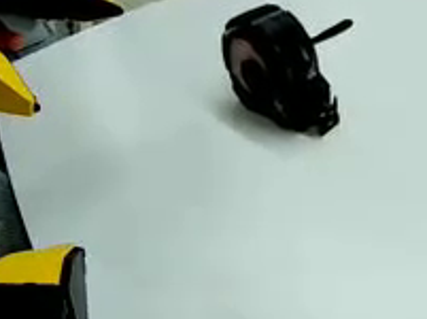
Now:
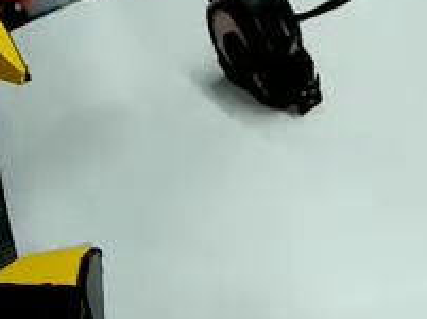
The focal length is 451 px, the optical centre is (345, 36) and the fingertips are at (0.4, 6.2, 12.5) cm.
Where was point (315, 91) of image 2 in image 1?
[333, 113]
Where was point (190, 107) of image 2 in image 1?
[205, 133]
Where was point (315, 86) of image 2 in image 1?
[333, 108]
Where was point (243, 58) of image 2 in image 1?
[262, 83]
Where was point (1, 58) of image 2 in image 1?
[6, 89]
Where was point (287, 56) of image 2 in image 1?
[306, 80]
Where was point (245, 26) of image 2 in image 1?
[264, 52]
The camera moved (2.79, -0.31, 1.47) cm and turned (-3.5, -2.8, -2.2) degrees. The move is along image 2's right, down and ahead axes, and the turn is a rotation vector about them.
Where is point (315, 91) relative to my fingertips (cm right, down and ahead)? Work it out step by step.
Match in image 1: (333, 113)
Lens distortion: small
Without the rotation = (333, 113) rotated by (3.5, 2.8, 2.2) degrees = (353, 85)
Shift in x = 353 - 315 = 38 px
Pixels from centre = 353 - 345 = 8 px
Depth = (focal length * move right - pixels from centre * move ahead) / shift = (451 * 2.79 - 8 * 1.47) / 38 = (1258.29 - 11.76) / 38 = 1246.53 / 38 = 32.8 cm
Right of the camera = (x - centre x) * depth / focal length = (315 - 345) * 32.8 / 451 = -2.2 cm
Down from the camera = (y - centre y) * depth / focal length = (91 - 36) * 32.8 / 451 = 4.0 cm
From the fingertips = (right, down, depth) - fingertips = (-2.2, 4.0, 32.8) - (0.4, 6.2, 12.5) = (-2.6, -2.2, 20.3) cm
Would closing now pinch that exact spot? no
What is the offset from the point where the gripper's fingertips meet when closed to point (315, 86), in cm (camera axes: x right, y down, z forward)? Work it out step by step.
Match in image 1: (333, 108)
Lens distortion: small
Without the rotation = (333, 108) rotated by (3.5, 2.8, 2.2) degrees = (353, 80)
Shift in x = 353 - 315 = 38 px
Pixels from centre = 353 - 345 = 8 px
Depth = (focal length * move right - pixels from centre * move ahead) / shift = (451 * 2.79 - 8 * 1.47) / 38 = (1258.29 - 11.76) / 38 = 1246.53 / 38 = 32.8 cm
Right of the camera = (x - centre x) * depth / focal length = (315 - 345) * 32.8 / 451 = -2.2 cm
Down from the camera = (y - centre y) * depth / focal length = (86 - 36) * 32.8 / 451 = 3.6 cm
From the fingertips = (right, down, depth) - fingertips = (-2.2, 3.6, 32.8) - (0.4, 6.2, 12.5) = (-2.6, -2.6, 20.3) cm
Would closing now pinch that exact spot? no
